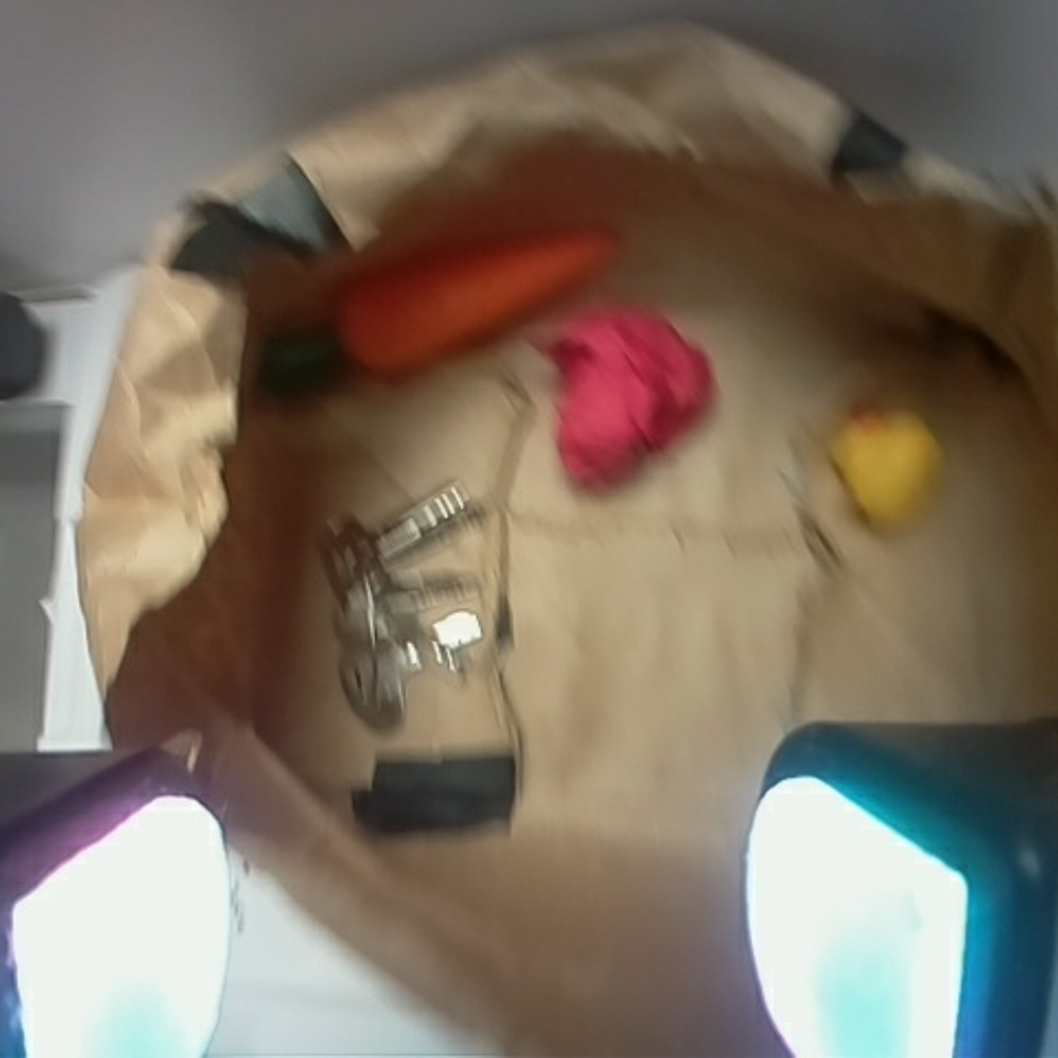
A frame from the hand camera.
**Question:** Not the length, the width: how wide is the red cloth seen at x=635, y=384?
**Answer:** Best guess: 1.9 in.

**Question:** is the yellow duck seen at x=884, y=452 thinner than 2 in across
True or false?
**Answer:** true

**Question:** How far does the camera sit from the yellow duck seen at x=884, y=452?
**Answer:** I'd say 8.8 in.

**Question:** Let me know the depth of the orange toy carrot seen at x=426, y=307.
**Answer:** Somewhere near 9.5 in.

